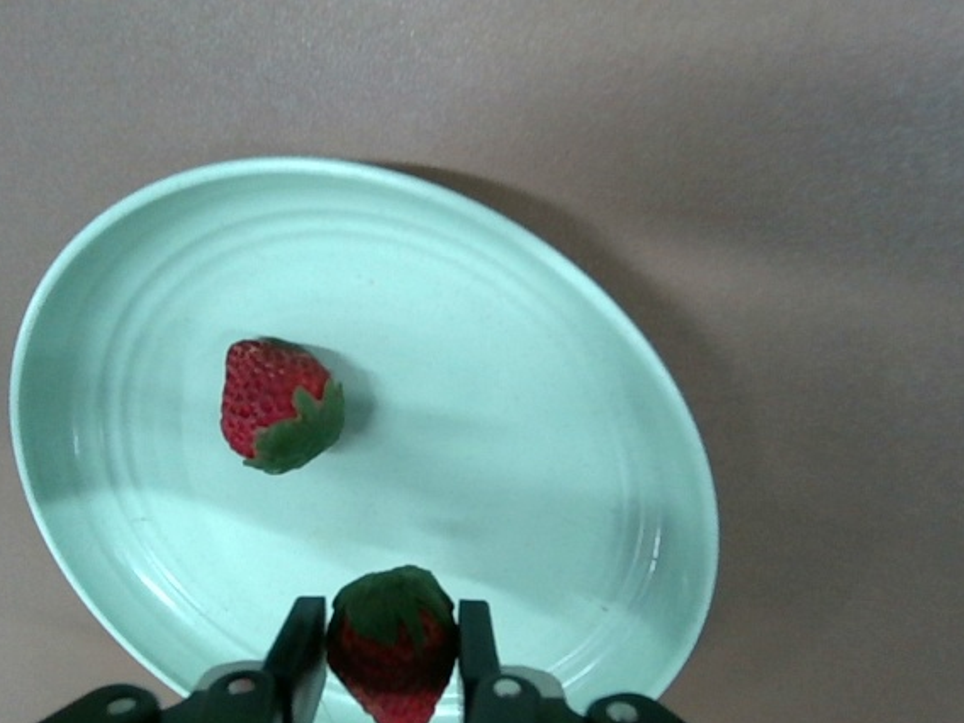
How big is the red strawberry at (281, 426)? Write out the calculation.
True span ~ 3.5 cm
Endpoints: (278, 473), (287, 342)
Span in the image = sqrt((287 - 278)**2 + (473 - 342)**2) = 131 px
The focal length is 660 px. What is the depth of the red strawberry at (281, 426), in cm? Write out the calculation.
Depth = focal length * true span / span in the image = 660 * 3.5 / 131 = 17.6 cm
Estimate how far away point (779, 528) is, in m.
0.178
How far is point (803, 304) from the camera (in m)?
0.151
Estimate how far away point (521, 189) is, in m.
0.154
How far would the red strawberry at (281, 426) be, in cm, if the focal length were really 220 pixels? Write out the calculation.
Depth = focal length * true span / span in the image = 220 * 3.5 / 131 = 5.9 cm
